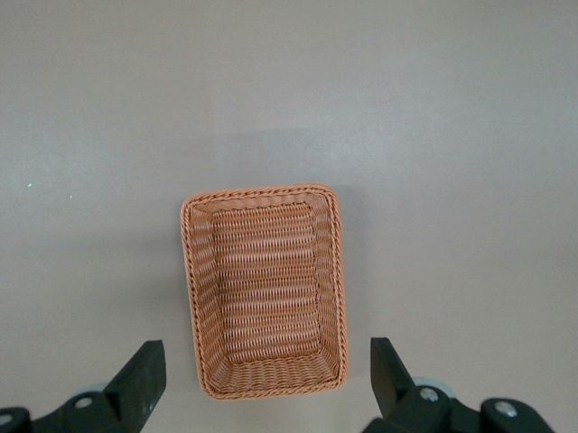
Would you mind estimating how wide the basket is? 24.4 cm
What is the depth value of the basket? 59.8 cm
